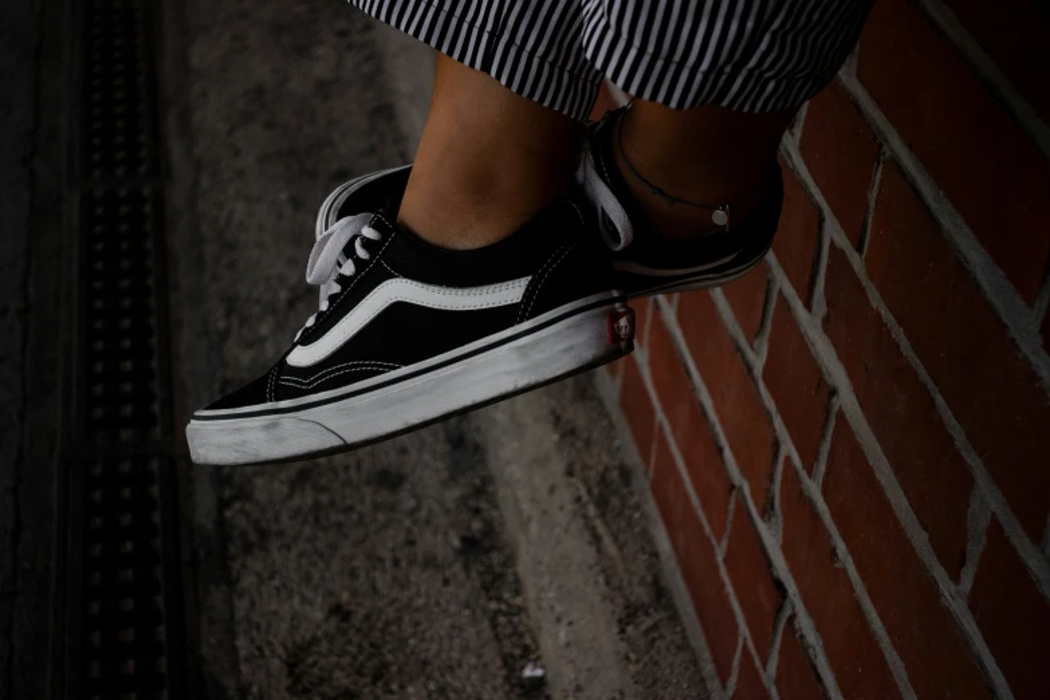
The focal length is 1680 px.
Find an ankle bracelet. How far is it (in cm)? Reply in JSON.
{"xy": [668, 196], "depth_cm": 91.4}
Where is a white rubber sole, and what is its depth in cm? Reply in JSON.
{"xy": [412, 396], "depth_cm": 95.1}
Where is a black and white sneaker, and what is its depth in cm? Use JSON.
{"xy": [420, 329], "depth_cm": 95.8}
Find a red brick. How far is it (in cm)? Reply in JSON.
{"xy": [900, 415], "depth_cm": 93.2}
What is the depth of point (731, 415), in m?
1.199
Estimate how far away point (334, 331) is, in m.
0.985
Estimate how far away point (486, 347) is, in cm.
93.4
